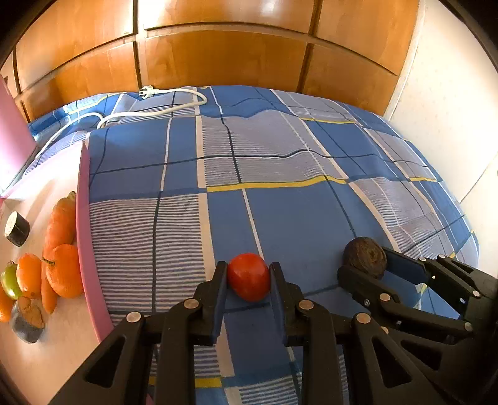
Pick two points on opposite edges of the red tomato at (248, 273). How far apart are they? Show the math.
Physical span ≈ 3.1 cm
Endpoints: (248, 252), (248, 302)
Apparent span = 302 - 252 = 50 px
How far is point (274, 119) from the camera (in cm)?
25.2
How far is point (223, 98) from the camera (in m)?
0.300
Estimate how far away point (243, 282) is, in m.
0.105
